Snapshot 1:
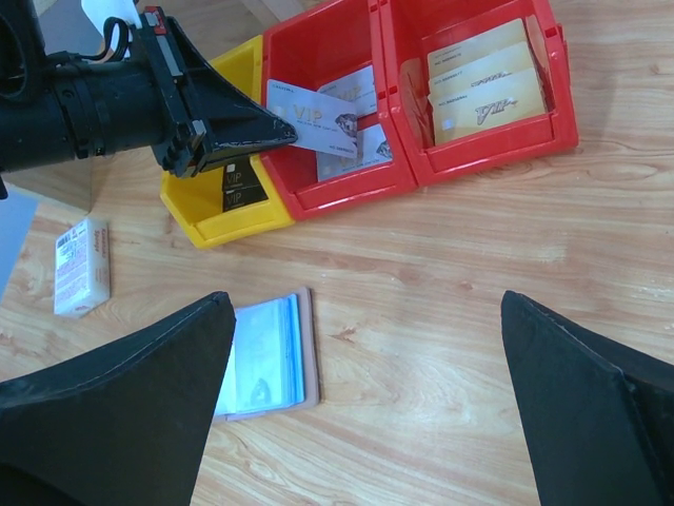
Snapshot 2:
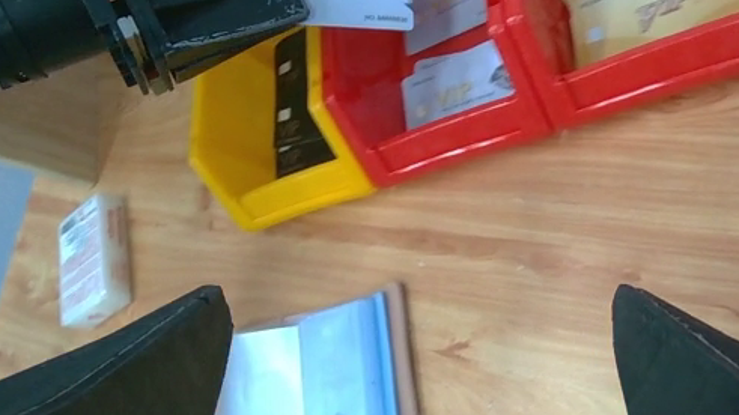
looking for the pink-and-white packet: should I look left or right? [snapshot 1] Left
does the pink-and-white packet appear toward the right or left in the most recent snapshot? Left
